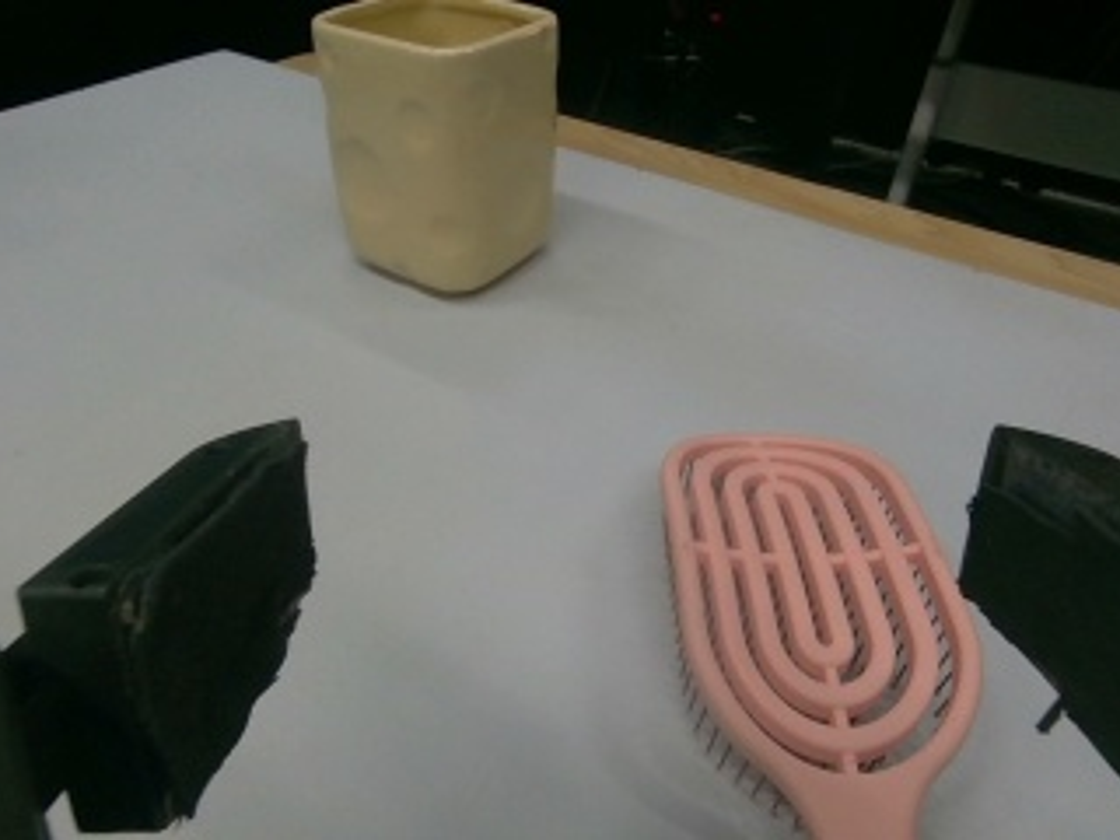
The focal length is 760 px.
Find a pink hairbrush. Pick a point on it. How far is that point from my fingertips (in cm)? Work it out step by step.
Where the fingertips would meet: pixel (618, 477), depth ≈ 11.2 cm
Pink hairbrush: pixel (824, 621), depth ≈ 19.2 cm
Ahead = object depth - fingertip depth = 19.2 - 11.2 = 8.0 cm
Right of the fingertips ≈ 5.9 cm
Down from the fingertips ≈ 4.2 cm
Total distance = √(ahead² + right² + down²) = √(8.0² + 5.9² + 4.2²) = 10.8 cm
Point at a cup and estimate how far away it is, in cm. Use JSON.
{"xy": [432, 64], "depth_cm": 28.1}
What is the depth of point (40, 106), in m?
0.525
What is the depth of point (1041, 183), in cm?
180.2
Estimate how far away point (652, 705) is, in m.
0.207
